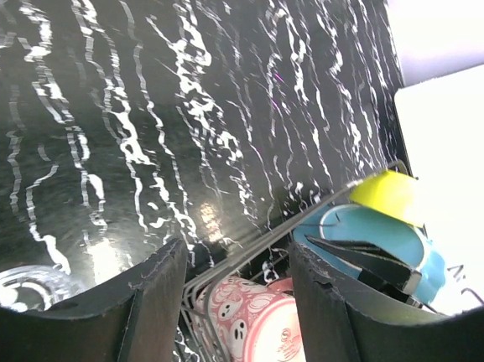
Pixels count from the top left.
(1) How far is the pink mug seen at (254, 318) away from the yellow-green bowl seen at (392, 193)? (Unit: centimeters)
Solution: 28.8 cm
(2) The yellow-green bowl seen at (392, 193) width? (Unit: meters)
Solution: 0.091 m
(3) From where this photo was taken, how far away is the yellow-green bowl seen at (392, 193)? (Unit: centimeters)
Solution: 46.1 cm
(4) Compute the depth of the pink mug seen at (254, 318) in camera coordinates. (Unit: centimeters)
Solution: 29.0 cm
